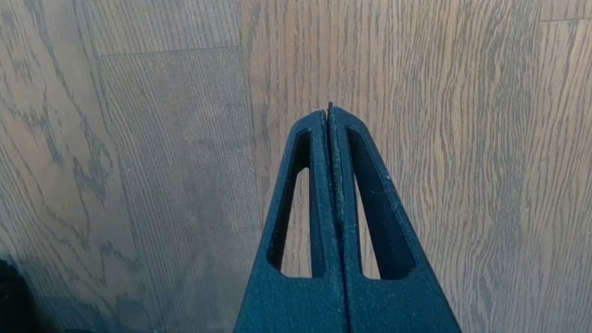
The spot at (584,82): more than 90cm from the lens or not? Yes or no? No.
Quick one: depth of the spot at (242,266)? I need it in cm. Depth: 49.4cm.
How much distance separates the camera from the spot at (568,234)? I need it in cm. Roughly 48.4cm from the viewpoint.
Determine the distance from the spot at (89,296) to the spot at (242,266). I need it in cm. They're about 17.0cm apart.
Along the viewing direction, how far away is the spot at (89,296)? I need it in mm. That's 509mm.
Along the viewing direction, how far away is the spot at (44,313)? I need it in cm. Depth: 51.9cm.
